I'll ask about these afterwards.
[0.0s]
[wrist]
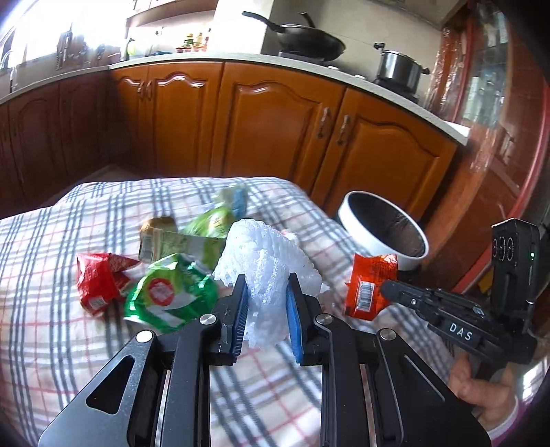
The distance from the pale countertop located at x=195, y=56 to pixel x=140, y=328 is 36.6 in.
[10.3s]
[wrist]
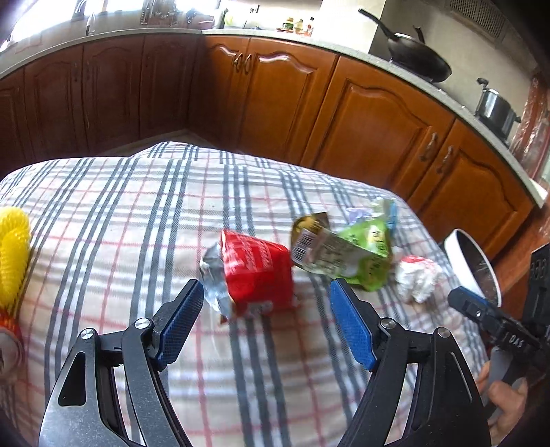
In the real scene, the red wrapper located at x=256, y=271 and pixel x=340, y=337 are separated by 4.1 in, point to point.
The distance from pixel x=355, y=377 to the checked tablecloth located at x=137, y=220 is 9.9 in.
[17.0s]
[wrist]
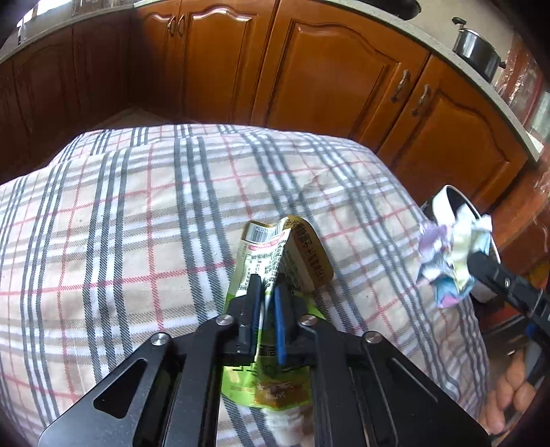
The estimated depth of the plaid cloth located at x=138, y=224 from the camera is 5.5 in.
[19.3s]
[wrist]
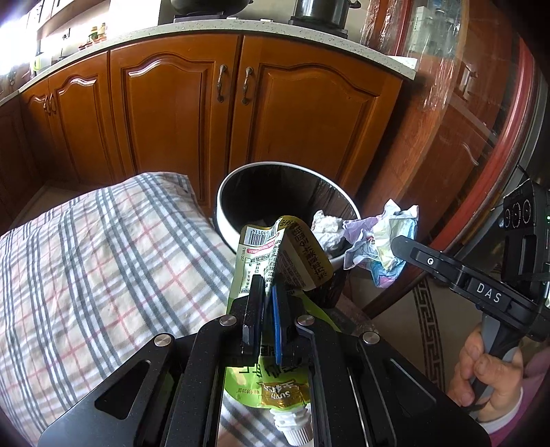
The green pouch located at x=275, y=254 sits 4.6 in from the camera.
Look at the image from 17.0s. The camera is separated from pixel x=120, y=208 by 5.6 in.
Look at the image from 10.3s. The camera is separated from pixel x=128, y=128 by 38.8 in.
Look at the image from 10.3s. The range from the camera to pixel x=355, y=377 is 5.2 in.
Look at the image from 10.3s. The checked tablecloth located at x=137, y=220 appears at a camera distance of 7.5 in.
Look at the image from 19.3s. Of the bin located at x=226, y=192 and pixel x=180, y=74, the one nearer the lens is the bin located at x=226, y=192.
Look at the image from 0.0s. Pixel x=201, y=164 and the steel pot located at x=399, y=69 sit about 39.0 in from each other.
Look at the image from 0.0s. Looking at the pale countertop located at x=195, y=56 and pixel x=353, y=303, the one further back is the pale countertop located at x=195, y=56.
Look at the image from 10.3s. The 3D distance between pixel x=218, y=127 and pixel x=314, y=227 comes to 44.9 in.
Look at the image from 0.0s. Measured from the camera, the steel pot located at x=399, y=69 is 22.3 in away.
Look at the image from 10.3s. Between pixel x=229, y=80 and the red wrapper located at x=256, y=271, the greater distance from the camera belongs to pixel x=229, y=80.
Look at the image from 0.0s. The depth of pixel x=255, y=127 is 29.1 in.
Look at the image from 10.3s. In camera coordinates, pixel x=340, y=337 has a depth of 6.2 in.
